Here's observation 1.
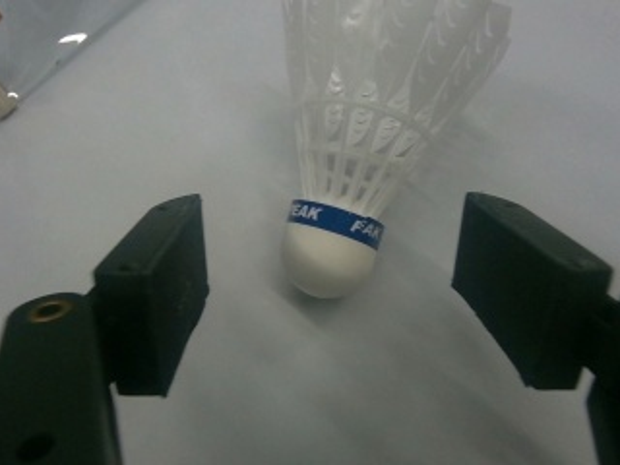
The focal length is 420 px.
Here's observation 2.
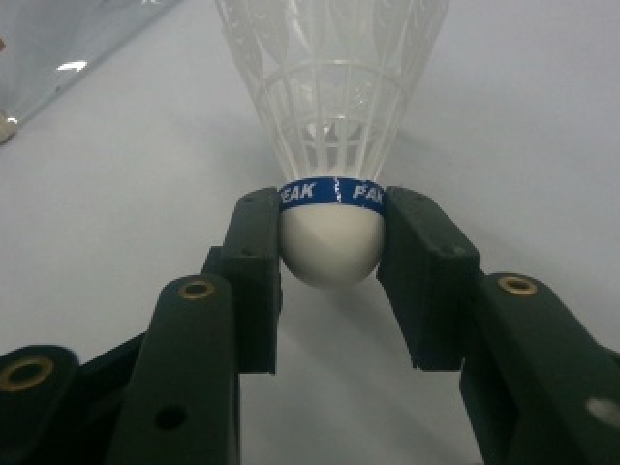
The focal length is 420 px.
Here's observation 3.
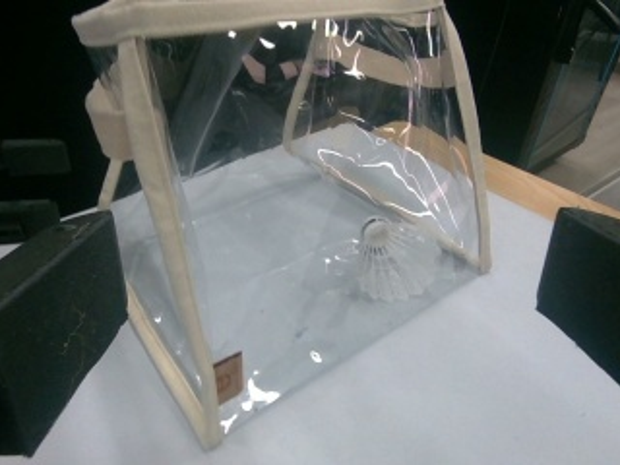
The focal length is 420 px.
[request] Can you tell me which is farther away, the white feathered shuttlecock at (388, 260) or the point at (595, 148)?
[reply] The point at (595, 148)
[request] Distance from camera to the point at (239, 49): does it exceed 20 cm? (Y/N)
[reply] Y
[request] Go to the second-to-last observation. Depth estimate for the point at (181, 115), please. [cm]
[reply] Around 16.7 cm
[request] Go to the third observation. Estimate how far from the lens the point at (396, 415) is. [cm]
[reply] Around 24.8 cm
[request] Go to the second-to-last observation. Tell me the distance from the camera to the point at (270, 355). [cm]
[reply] Around 8.1 cm
